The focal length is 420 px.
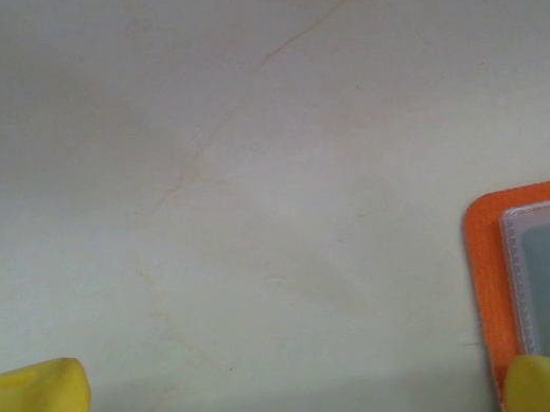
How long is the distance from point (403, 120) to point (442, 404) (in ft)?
0.234

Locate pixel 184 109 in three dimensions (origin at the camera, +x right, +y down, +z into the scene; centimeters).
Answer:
(-2.4, -2.6, 11.3)

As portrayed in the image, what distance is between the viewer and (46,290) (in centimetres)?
11.9

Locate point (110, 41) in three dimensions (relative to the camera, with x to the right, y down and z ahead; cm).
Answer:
(-4.5, -4.5, 11.7)

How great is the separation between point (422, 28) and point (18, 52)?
0.366ft

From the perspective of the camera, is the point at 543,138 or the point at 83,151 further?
the point at 83,151

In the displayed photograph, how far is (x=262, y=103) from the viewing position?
0.360ft

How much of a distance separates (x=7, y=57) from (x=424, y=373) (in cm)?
14.3

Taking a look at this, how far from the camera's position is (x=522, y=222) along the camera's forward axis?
0.098 m

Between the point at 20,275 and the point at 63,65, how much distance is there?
6.1 centimetres

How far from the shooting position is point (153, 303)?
113 mm

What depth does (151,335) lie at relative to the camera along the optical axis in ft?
0.371

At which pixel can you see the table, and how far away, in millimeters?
[213,182], 111 millimeters

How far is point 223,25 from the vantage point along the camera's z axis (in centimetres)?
11.2

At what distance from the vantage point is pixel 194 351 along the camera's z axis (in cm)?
11.1

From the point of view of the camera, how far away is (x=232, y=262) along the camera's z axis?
0.110m
